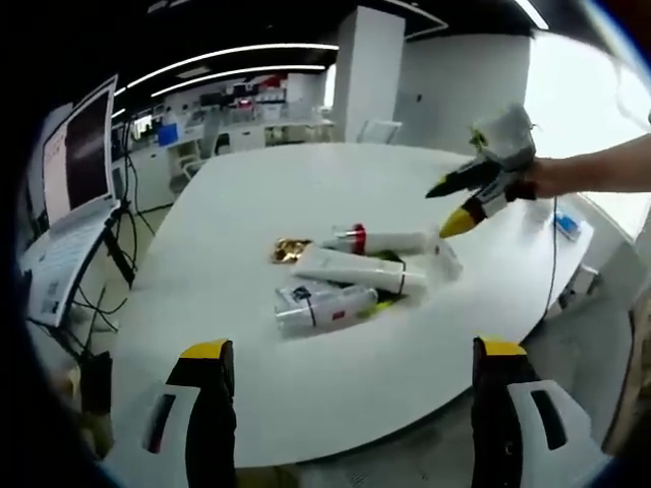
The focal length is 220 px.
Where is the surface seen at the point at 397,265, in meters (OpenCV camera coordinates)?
(0.072, 0.022, 0.296)

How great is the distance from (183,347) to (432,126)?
11.237ft

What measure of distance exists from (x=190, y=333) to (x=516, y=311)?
0.497 meters

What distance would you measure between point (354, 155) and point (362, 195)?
468 millimetres

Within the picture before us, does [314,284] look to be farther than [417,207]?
No

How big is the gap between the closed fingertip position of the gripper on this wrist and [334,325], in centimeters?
13.5

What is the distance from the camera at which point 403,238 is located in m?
0.361

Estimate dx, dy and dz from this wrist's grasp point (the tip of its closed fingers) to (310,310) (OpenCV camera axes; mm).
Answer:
(-38, 19, 112)

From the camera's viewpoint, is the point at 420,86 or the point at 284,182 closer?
the point at 284,182

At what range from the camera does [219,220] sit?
0.421 meters

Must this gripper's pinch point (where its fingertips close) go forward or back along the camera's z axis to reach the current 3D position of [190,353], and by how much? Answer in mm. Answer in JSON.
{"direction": "back", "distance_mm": 51}

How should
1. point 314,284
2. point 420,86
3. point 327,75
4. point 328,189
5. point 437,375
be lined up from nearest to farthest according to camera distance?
point 437,375 → point 314,284 → point 328,189 → point 420,86 → point 327,75

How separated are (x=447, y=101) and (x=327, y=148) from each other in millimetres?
2485

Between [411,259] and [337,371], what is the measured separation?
0.753 feet

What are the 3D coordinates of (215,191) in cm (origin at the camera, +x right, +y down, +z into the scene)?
(-39.2, -17.5, 54.1)

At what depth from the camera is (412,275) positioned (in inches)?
11.19

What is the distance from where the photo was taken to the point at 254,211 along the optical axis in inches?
17.85

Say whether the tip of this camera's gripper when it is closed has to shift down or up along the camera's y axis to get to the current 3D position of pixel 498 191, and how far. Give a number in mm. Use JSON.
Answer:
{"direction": "up", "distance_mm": 123}

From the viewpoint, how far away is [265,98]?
12.980 feet

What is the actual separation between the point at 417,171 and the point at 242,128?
2036 millimetres

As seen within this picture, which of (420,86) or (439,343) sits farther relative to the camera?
(420,86)

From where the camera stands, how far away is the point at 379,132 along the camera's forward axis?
126.8cm

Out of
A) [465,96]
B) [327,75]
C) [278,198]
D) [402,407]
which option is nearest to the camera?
[402,407]

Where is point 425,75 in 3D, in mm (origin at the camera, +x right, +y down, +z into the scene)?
(1194, -2621, 2276)

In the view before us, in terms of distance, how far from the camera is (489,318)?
26.4 centimetres

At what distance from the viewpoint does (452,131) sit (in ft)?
7.782

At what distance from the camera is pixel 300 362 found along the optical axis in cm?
21.0
